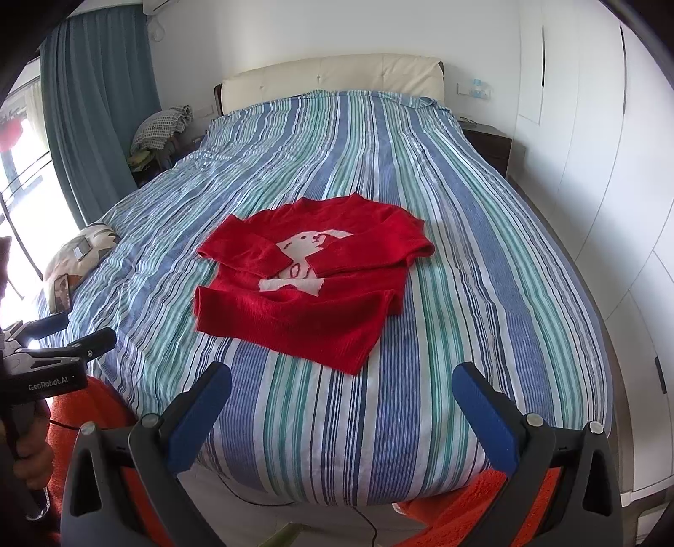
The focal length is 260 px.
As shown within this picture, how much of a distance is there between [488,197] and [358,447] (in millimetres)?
638

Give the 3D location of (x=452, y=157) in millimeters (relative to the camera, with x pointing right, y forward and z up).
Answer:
(425, 805, 499)

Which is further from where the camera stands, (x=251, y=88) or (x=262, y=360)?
(x=251, y=88)

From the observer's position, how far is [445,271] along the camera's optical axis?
0.420 m

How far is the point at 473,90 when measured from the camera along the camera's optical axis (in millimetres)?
1295

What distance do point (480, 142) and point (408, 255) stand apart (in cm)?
148.6

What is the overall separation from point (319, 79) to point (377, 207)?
1.450 meters

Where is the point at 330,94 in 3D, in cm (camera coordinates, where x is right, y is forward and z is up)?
(-5.5, 131.9, 127.4)

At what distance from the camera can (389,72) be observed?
1215 mm

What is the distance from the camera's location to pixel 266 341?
0.350 meters

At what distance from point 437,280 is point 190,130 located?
2.589 meters

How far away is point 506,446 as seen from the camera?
60 mm

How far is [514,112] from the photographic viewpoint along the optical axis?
131.0cm

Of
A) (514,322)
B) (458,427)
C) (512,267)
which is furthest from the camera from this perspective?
(512,267)

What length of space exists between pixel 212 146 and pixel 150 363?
1.641 m

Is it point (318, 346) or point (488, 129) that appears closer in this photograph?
point (318, 346)

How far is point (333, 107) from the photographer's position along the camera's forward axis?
4.195 ft

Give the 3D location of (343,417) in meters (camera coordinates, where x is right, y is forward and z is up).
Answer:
(0.005, 0.280, -0.149)

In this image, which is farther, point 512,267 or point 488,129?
point 488,129

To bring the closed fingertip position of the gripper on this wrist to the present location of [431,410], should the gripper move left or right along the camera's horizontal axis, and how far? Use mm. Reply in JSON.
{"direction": "right", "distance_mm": 111}

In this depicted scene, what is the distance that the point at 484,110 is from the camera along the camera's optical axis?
54.59 inches

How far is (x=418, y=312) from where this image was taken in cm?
37.3

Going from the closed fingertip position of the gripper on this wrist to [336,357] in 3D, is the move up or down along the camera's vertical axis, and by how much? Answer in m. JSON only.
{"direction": "down", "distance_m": 0.050}

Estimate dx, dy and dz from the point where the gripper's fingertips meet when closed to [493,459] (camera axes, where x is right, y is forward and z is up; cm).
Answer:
(5.5, -6.3, -2.5)

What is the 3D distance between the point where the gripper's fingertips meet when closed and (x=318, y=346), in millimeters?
212

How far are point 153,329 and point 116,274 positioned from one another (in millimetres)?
329

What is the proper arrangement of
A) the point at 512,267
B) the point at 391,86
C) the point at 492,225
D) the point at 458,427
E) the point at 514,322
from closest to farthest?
the point at 458,427
the point at 514,322
the point at 512,267
the point at 492,225
the point at 391,86
